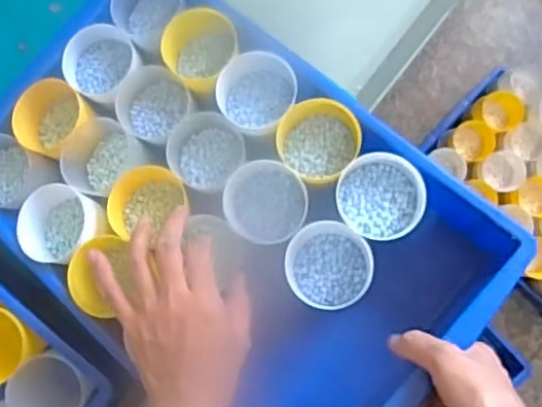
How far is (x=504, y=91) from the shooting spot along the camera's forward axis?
3.602 ft

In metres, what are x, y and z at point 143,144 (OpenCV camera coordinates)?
(-0.111, -0.051, 0.556)

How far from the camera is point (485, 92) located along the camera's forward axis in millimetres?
1146

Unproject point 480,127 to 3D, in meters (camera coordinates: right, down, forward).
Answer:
(0.328, -0.125, 1.085)

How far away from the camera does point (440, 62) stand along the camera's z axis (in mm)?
1294

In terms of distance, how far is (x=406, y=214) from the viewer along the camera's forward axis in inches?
20.46

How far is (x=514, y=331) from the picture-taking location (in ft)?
4.013

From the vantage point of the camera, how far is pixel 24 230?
540 millimetres

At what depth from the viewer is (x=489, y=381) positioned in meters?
0.449

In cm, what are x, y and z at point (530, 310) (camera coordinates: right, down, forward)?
(44.4, 18.1, 122.5)

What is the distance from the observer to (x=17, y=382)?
53.3cm

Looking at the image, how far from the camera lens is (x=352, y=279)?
1.746 ft
